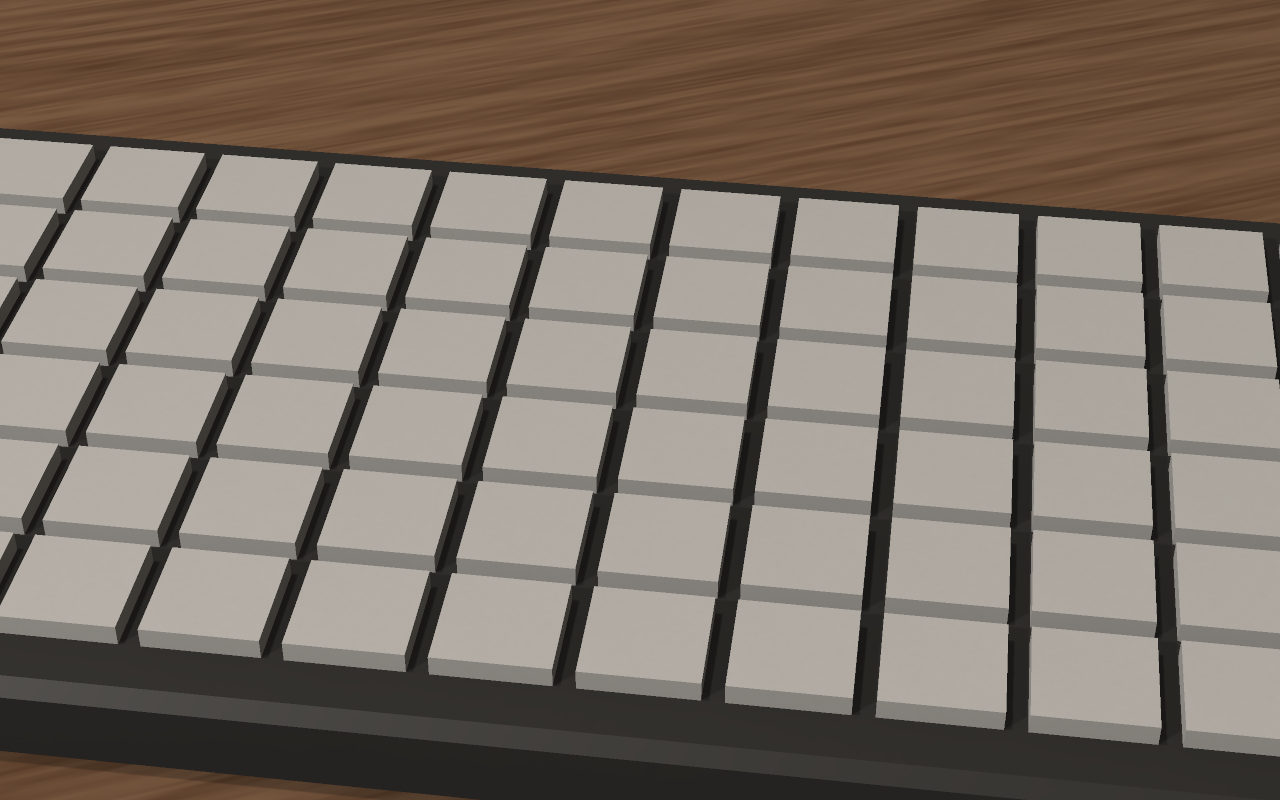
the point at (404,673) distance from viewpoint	0.315 meters
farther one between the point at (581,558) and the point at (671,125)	The point at (671,125)
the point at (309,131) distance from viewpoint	0.443 meters
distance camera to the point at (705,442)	0.347 meters
